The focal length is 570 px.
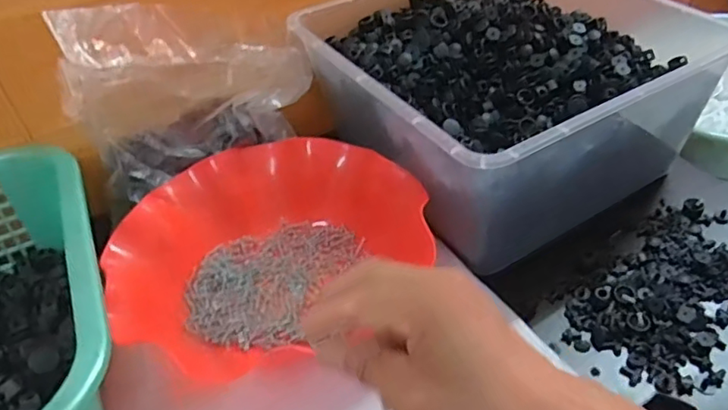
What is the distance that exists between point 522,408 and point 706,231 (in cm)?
32.1

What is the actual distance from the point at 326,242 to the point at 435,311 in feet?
0.802

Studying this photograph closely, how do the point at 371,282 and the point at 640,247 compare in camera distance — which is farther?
the point at 640,247

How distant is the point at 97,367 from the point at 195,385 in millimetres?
86

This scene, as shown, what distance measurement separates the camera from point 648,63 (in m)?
0.505

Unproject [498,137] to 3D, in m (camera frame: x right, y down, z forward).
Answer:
(0.114, -0.057, 0.475)

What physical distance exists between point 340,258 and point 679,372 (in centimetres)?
26.7

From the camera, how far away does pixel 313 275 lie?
0.466 metres

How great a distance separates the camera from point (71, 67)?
0.468 meters

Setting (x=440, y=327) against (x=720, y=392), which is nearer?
(x=440, y=327)

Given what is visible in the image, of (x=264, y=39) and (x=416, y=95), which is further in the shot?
(x=264, y=39)

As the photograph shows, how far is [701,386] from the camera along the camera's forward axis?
37.1 centimetres

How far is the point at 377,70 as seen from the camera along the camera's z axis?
1.604ft

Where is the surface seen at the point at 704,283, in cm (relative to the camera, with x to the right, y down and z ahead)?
(26.7, 6.2, 42.6)

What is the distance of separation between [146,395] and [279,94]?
25.0 cm

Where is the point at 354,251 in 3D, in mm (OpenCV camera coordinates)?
(-7, 38, 479)

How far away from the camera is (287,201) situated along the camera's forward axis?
0.504 m

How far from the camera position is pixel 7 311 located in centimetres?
43.9

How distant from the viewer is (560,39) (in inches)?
21.04

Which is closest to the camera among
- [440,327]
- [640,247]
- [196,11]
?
[440,327]

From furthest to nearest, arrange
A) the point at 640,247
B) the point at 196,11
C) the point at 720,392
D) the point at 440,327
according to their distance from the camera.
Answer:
1. the point at 196,11
2. the point at 640,247
3. the point at 720,392
4. the point at 440,327

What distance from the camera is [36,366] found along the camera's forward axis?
370mm

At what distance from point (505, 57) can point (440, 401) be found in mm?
371
